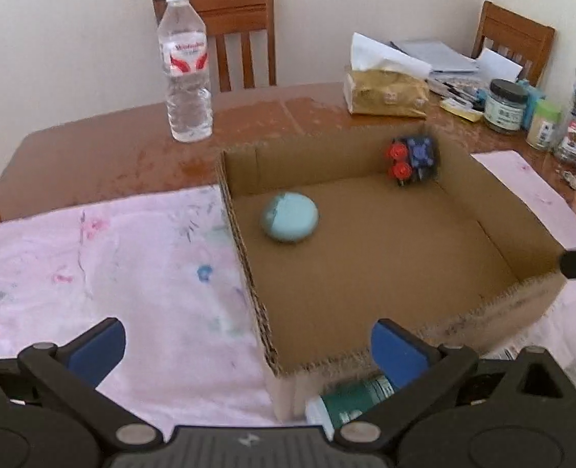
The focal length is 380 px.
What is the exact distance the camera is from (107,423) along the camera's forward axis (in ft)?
0.192

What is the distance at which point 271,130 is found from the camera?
1.793ft

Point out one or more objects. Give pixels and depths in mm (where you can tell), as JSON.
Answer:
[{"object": "cardboard box", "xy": [248, 267]}, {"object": "pink floral cloth", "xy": [74, 267], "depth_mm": 335}, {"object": "green-and-white tube", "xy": [355, 400], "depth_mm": 202}, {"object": "bare wooden table", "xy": [100, 154], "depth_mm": 504}]

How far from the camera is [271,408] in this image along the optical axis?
0.246m

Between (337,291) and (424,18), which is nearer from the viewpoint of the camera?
(337,291)

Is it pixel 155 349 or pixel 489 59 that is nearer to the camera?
pixel 155 349

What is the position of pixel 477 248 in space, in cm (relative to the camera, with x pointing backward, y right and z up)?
(-34.0, 18.6, -1.4)

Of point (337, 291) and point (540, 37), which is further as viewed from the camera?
point (540, 37)

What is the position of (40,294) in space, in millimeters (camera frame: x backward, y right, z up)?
(-307, -236, -59)

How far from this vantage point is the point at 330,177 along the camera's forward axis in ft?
1.387

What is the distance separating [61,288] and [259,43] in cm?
110.4

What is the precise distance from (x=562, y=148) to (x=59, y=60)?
140.5 centimetres

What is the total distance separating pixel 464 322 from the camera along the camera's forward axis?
21.3cm

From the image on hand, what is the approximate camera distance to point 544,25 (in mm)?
973

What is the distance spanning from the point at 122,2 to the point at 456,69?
1.119 metres

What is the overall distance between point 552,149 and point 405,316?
474mm

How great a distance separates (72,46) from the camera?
1.012 metres

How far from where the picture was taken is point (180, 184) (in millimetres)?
445
